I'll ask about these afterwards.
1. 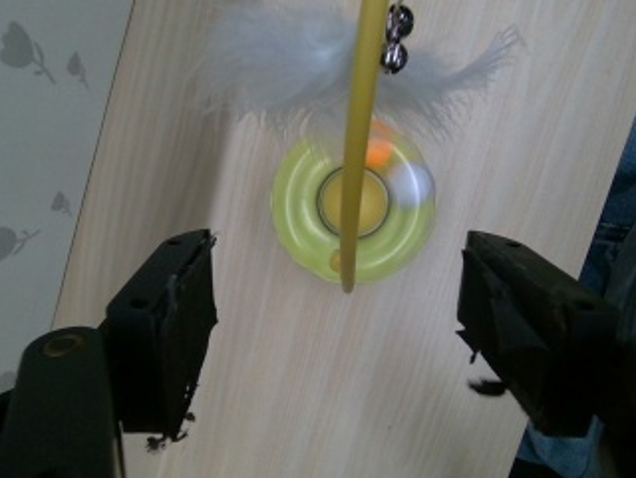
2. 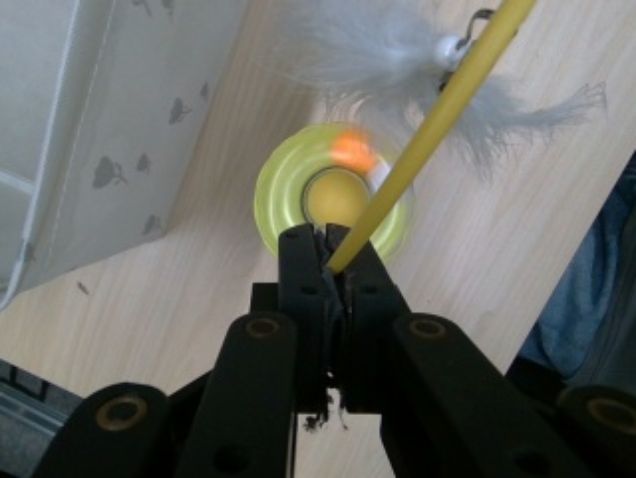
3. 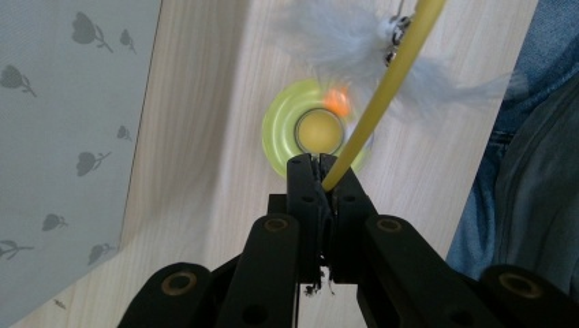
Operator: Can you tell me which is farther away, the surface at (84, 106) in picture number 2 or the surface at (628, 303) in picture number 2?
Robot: the surface at (628, 303) in picture number 2
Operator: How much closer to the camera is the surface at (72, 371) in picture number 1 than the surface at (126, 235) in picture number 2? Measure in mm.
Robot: 237 mm
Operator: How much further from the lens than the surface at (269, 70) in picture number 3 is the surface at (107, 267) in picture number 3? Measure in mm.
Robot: roughly 42 mm
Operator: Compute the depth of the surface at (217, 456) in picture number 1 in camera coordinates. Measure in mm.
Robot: roughly 292 mm
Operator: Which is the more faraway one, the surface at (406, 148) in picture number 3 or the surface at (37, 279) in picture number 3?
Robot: the surface at (406, 148) in picture number 3
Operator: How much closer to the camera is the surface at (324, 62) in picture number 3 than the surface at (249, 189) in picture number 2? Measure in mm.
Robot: 101 mm
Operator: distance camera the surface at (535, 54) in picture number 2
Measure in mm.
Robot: roughly 335 mm
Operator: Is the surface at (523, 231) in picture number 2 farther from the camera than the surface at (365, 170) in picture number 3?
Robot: yep
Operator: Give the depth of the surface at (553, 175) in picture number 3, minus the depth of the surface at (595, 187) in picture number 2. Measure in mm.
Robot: -88 mm
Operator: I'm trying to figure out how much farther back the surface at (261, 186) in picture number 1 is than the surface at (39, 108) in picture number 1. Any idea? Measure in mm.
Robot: roughly 71 mm
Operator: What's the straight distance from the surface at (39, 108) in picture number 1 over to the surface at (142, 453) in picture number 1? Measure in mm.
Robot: roughly 230 mm
